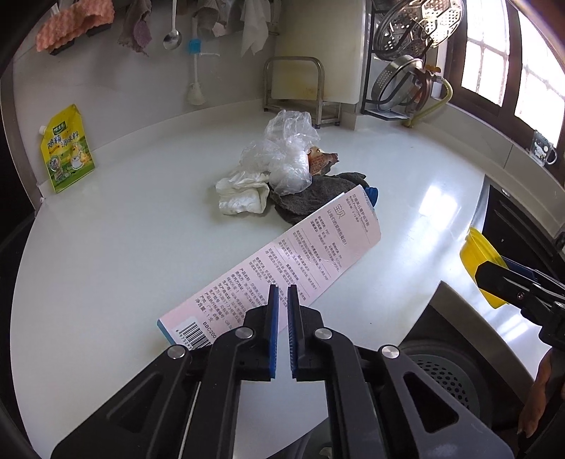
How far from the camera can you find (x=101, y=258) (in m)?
0.17

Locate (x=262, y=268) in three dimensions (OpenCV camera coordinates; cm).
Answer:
(-1.3, 2.0, 13.2)

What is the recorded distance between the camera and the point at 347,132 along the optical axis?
0.44 metres

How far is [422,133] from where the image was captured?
549 mm

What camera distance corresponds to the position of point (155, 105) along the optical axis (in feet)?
1.23

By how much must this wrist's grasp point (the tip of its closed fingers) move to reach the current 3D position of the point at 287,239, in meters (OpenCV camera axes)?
(0.003, -0.033, 0.011)

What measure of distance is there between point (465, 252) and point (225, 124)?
532 mm

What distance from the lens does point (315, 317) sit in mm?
93

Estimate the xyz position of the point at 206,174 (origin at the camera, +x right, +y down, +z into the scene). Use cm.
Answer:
(-10.9, -8.9, 28.8)

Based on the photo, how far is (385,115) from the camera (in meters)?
0.41

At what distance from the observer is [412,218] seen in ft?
0.76

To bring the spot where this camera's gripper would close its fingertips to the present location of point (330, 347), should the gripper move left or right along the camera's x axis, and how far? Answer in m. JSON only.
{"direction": "right", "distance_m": 0.017}

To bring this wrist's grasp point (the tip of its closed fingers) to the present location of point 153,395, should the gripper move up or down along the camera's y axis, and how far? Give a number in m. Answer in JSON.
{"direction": "down", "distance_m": 0.017}

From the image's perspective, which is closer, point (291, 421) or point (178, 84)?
point (291, 421)

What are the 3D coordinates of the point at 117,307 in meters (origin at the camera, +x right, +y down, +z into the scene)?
(-0.143, 0.061, 0.139)

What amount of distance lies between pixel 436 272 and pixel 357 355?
0.556 feet

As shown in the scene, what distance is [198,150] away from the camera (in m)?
0.35

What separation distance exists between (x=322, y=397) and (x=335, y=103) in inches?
20.36

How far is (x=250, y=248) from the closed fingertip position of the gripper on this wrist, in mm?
73

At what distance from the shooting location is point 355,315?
0.15 m

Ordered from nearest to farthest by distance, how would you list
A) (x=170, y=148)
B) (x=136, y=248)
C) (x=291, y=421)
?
(x=291, y=421) < (x=136, y=248) < (x=170, y=148)

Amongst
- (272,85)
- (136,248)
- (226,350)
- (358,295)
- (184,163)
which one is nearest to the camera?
(226,350)

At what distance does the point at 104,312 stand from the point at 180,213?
13.7cm

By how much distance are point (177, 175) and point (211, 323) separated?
25.4 cm

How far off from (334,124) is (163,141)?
412 mm

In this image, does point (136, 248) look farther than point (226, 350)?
Yes

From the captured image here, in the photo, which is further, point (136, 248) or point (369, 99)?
point (369, 99)
